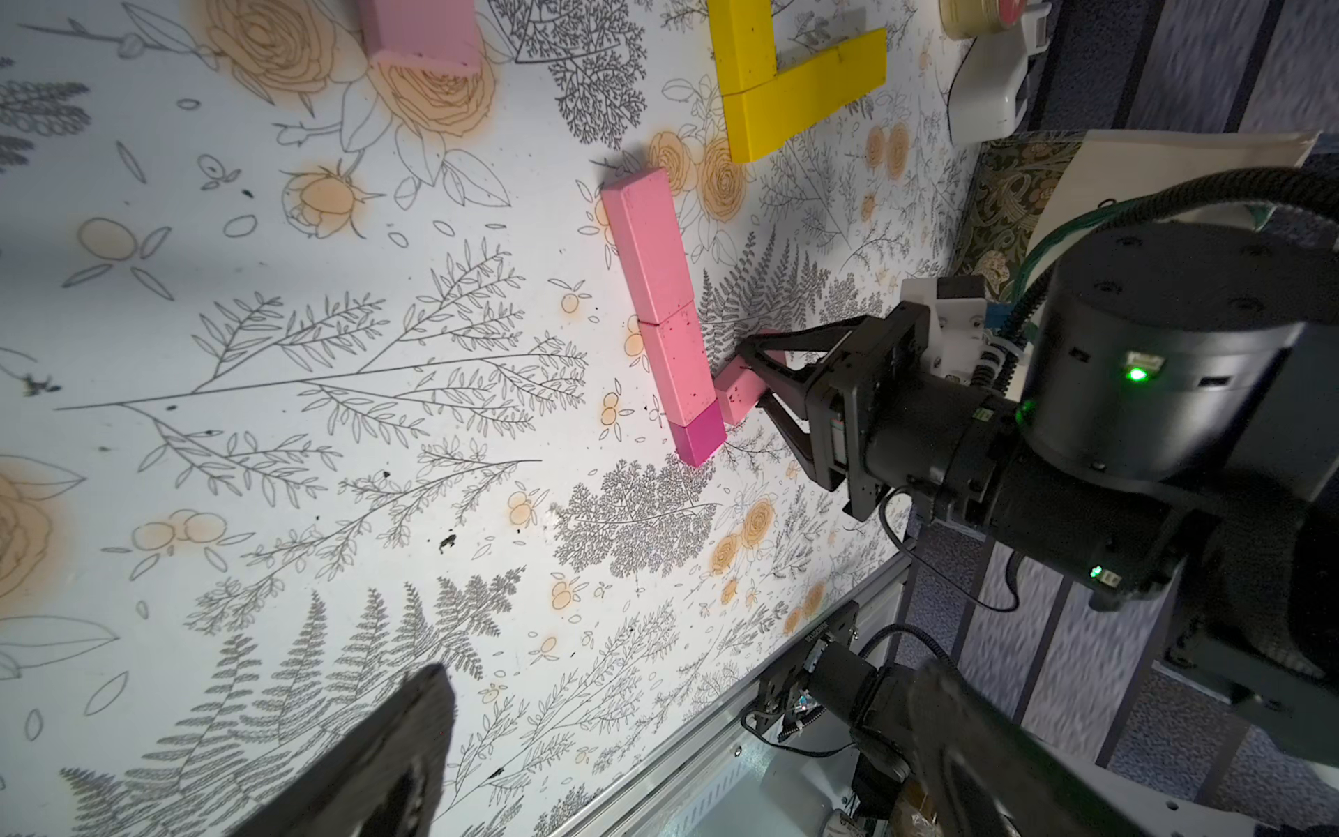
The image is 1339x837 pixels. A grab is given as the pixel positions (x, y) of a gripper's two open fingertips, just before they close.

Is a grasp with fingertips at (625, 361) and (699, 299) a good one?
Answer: Yes

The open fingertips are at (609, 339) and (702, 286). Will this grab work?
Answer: Yes

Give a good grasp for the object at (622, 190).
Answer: [[631, 372], [698, 303]]

